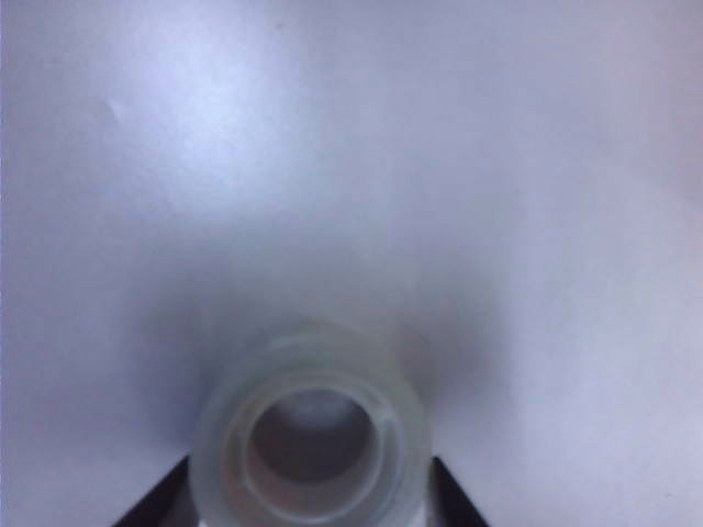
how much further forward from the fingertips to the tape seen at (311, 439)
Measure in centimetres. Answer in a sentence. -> Moving straight along its axis, the tool tip reaches the level of the tape seen at (311, 439) after 1.1 centimetres.
